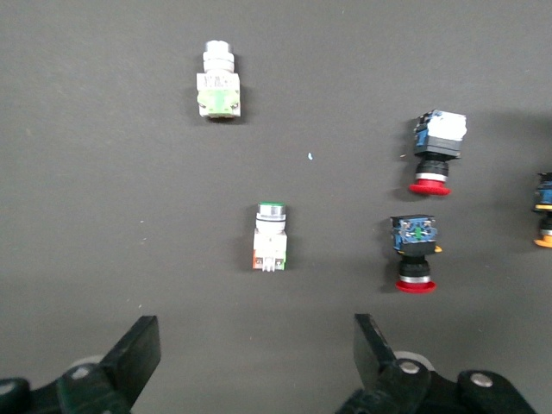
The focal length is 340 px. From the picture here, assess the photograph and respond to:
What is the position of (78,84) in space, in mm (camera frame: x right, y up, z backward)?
(-189, 119, -312)

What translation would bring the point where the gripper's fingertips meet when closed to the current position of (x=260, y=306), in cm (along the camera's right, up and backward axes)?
(-0.9, -3.8, -18.6)

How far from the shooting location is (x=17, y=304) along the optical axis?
0.330 m

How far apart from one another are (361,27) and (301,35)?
6.1 centimetres

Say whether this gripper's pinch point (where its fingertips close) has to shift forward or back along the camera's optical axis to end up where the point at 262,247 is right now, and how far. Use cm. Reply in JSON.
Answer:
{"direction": "forward", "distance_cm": 14.4}

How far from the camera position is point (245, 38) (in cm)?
31.9

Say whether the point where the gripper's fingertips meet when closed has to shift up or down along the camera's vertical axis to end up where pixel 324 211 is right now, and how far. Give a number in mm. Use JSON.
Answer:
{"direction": "up", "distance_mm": 61}

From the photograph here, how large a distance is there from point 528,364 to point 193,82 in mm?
479

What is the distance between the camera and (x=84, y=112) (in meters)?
0.315

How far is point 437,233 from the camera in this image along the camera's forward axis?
1.167 ft

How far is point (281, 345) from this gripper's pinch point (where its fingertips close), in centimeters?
21.0

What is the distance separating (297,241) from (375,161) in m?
0.115

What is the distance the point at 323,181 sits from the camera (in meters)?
0.340

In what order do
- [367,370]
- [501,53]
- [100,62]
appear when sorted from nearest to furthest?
[367,370], [100,62], [501,53]

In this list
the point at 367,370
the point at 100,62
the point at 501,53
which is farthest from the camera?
the point at 501,53

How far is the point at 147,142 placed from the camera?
32.3 cm

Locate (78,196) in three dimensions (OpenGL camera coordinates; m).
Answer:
(-0.195, 0.014, -0.323)

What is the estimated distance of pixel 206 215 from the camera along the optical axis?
0.335 m

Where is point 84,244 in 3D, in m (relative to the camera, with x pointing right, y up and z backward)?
(-0.193, -0.033, -0.329)

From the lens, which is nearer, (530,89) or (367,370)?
(367,370)

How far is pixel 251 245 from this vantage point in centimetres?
34.2

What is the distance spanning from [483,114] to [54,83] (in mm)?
425

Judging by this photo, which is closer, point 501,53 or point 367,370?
point 367,370

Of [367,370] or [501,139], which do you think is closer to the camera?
[367,370]

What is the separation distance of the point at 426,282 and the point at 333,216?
0.110 m

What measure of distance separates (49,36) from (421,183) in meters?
0.374

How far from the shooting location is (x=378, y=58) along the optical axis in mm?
331
